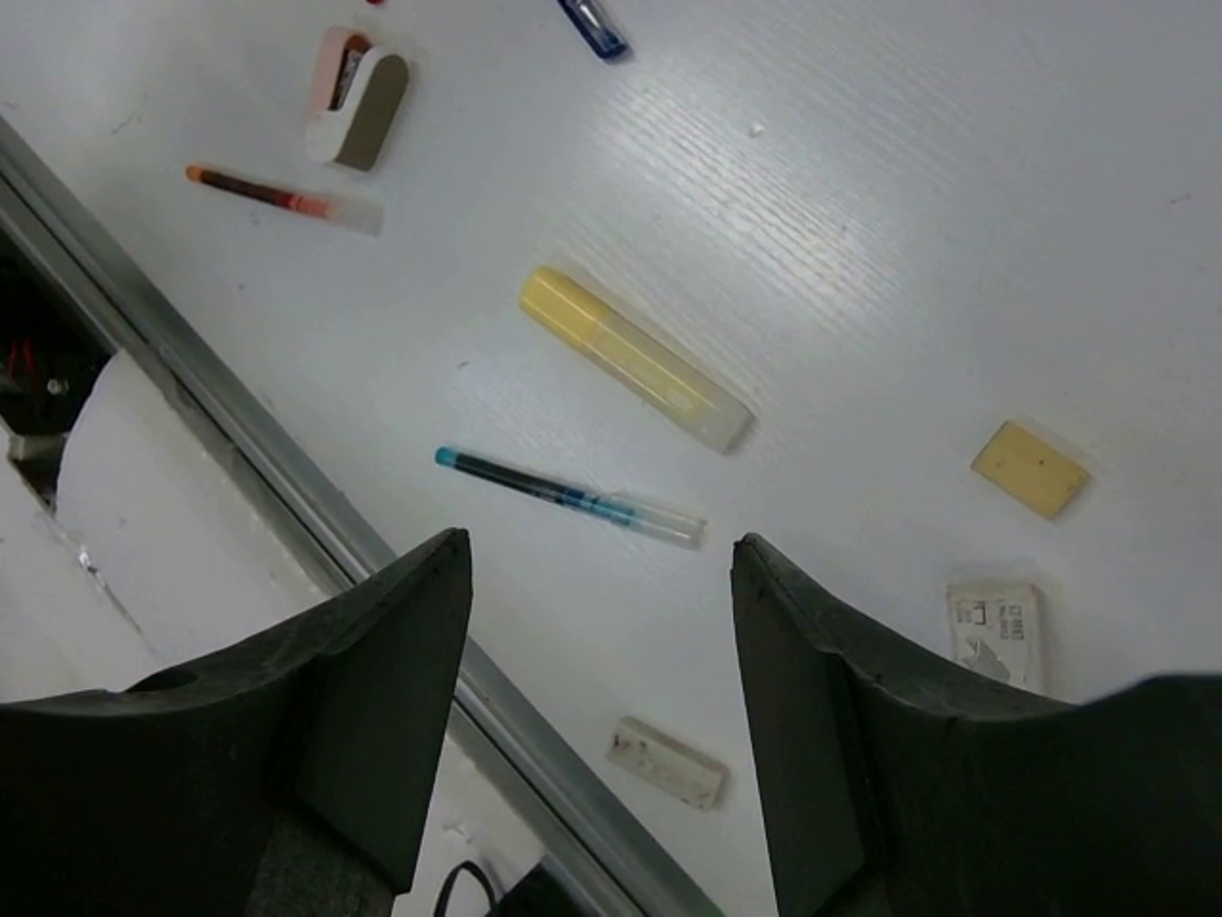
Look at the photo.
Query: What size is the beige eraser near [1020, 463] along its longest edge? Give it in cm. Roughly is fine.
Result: It measures roughly 3 centimeters.
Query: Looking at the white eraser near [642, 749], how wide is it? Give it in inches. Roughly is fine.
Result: That'd be about 1 inch.
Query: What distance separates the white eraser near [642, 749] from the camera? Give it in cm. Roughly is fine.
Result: That's 35 centimeters.
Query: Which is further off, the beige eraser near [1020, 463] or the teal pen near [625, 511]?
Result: The teal pen is farther.
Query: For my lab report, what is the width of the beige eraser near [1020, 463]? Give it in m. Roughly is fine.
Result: About 0.02 meters across.
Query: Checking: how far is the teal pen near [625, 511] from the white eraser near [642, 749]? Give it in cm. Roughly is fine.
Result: Roughly 11 centimeters in a straight line.
